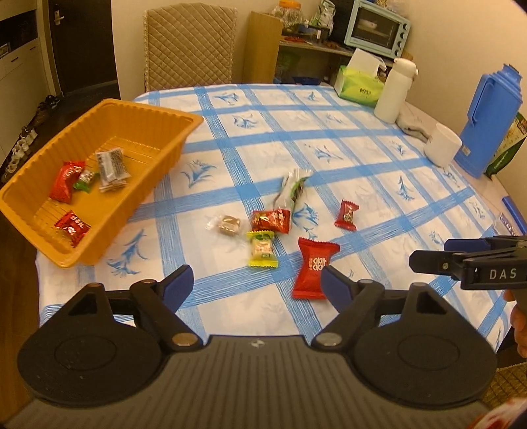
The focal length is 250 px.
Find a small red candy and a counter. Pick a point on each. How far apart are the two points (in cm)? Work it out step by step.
Small red candy: pixel (346, 214), depth ≈ 31.3 cm
Counter: pixel (329, 139), depth ≈ 46.3 cm
Gap across the image ≈ 14.9 cm
Depth gap = 46.3 − 31.3 = 15.0 cm
Total distance = √(gap across the image² + depth gap²) = √(14.9² + 15.0²) = 21.1 cm
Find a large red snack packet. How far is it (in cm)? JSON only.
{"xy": [314, 269], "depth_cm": 24.5}
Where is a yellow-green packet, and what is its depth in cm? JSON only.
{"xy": [261, 252], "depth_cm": 26.6}
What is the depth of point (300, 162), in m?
0.398
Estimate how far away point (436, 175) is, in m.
0.452
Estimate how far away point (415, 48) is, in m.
1.009
